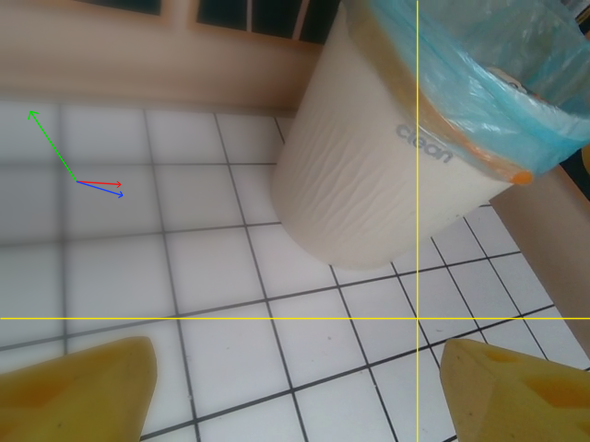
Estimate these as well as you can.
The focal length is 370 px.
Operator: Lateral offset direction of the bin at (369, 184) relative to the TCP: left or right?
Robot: Right.
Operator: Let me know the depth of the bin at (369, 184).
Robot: 350 mm.
